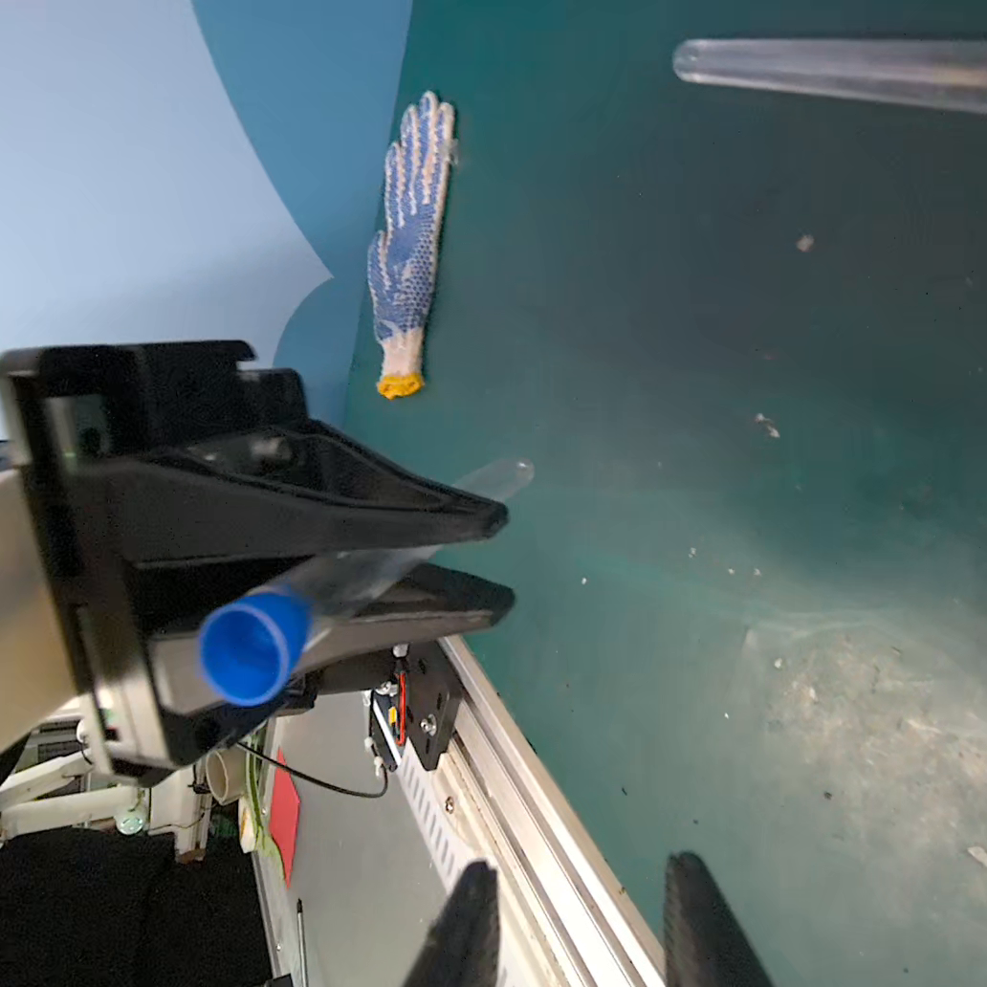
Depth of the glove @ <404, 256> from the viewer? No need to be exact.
21 in.
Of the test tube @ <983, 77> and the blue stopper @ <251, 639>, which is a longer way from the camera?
The test tube.
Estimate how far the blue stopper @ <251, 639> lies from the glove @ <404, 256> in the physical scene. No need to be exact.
19 in.
